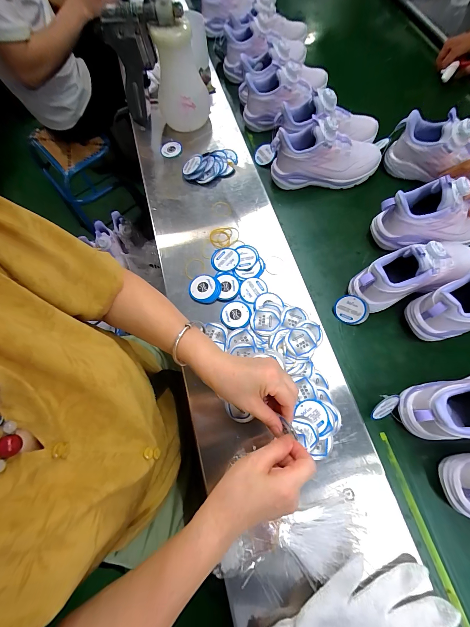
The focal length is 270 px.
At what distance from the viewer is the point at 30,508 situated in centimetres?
20.7

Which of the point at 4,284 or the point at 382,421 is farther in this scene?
the point at 382,421

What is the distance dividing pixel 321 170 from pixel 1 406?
1.885 ft

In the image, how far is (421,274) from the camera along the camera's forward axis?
384 mm

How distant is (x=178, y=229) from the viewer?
52.5 cm

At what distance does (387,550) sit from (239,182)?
617 millimetres

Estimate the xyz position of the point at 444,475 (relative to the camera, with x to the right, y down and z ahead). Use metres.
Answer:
(0.274, 0.212, 0.351)

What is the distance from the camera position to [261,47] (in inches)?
22.95

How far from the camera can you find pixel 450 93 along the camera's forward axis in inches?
24.19

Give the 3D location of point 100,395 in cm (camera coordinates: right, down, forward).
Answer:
(-13.3, 8.1, 26.4)

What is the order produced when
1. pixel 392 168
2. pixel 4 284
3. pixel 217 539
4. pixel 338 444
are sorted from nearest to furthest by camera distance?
1. pixel 4 284
2. pixel 217 539
3. pixel 338 444
4. pixel 392 168

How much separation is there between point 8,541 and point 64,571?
2.54 inches

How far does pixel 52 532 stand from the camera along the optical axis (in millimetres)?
206

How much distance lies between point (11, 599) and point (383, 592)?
1.213ft

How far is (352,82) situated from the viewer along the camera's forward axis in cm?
80.5

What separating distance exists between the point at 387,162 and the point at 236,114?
0.348 metres

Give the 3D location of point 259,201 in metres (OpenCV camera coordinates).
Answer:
(0.047, -0.220, 0.523)

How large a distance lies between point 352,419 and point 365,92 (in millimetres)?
973

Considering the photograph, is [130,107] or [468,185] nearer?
[468,185]

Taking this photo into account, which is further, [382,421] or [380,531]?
[382,421]

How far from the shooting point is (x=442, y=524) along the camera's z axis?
1.154 ft

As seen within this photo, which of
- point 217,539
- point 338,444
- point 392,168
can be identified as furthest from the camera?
point 392,168

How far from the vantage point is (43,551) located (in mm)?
200
